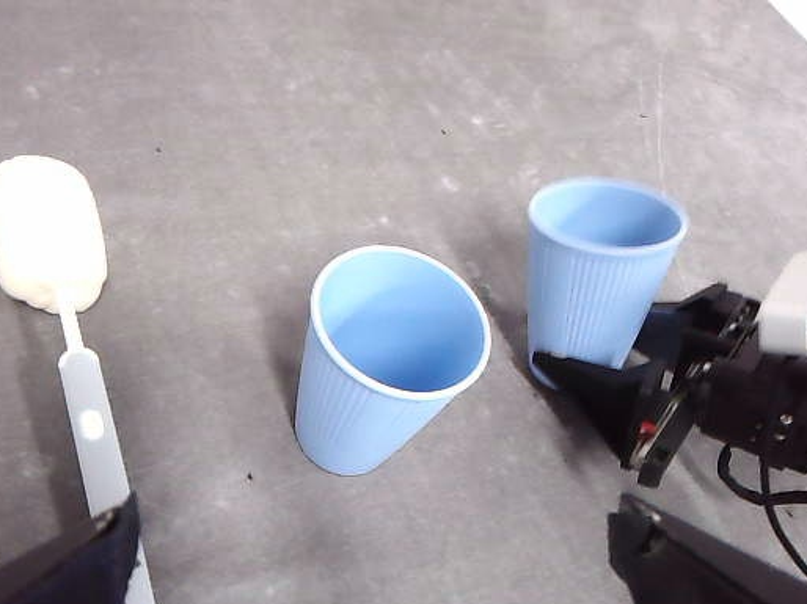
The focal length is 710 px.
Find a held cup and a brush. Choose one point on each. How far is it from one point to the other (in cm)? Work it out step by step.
Held cup: at (602, 259), depth ~ 36.7 cm
Brush: at (85, 425), depth ~ 33.8 cm
Offset in the image plane ~ 26.6 cm
Depth offset = 36.7 - 33.8 = 2.9 cm
Distance = sqrt(offset in the image plane**2 + depth offset**2) = sqrt(26.6**2 + 2.9**2) = 26.8 cm
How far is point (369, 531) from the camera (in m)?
0.37
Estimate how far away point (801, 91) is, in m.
0.80
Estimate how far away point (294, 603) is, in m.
0.34
